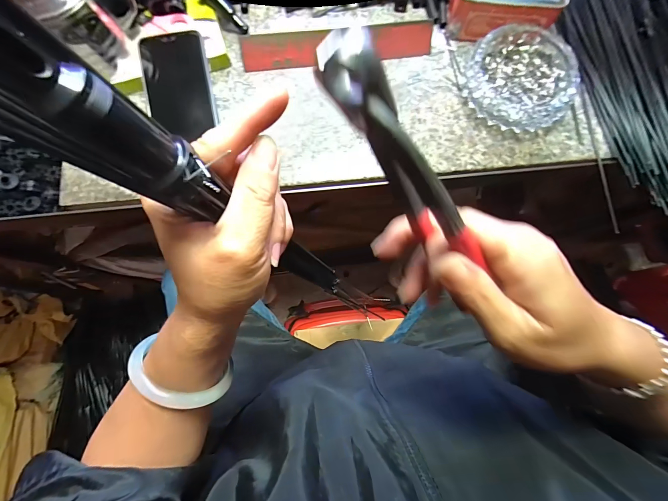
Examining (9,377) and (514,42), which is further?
(9,377)

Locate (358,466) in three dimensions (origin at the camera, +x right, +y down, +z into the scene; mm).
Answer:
(16, 146, 201)

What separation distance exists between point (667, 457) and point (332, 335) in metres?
0.451

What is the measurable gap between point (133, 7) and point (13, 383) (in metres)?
1.168

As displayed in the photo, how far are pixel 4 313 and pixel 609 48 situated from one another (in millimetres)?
1482

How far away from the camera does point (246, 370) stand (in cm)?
43.3

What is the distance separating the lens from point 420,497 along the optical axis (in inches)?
7.42

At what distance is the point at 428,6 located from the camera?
1.260 ft

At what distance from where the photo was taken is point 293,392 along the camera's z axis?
0.283m

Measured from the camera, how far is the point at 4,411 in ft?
2.906

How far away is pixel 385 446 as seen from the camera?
224 mm

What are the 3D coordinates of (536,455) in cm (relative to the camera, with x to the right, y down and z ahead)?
(14.3, 14.4, 21.1)

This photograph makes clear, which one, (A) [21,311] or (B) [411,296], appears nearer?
(B) [411,296]

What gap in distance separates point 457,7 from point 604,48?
0.191 meters

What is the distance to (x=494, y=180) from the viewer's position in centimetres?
97.6

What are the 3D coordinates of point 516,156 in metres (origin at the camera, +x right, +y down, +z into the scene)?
(0.212, -0.109, 0.348)

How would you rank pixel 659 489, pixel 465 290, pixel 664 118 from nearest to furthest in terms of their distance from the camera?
pixel 465 290 → pixel 659 489 → pixel 664 118

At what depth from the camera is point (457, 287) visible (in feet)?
0.490

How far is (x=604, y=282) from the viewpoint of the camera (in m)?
1.015

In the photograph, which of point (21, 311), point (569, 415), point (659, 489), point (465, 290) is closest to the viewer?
point (465, 290)

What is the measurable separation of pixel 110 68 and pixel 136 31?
61 millimetres

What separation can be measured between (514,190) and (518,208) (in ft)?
0.213

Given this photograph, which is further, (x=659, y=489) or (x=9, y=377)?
(x=9, y=377)
